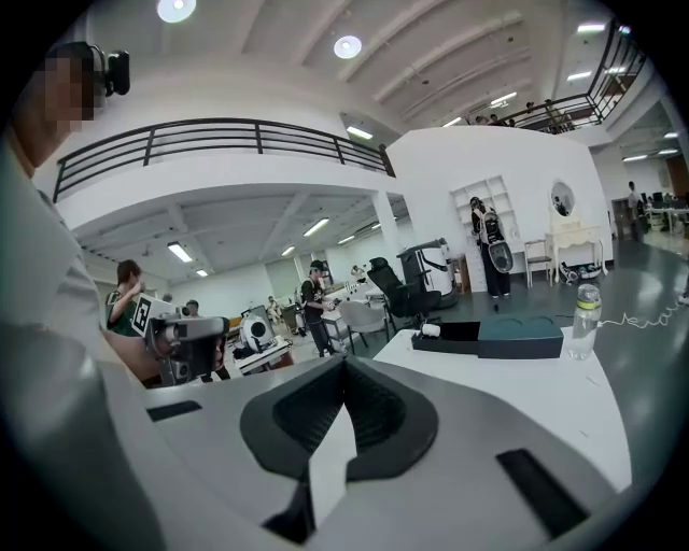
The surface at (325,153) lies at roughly 252 centimetres from the camera.
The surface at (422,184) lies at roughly 300 centimetres from the camera.
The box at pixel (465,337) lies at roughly 49 centimetres from the camera.
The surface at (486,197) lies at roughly 213 centimetres from the camera.
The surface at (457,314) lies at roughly 195 centimetres from the camera.
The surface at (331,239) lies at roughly 600 centimetres from the camera.
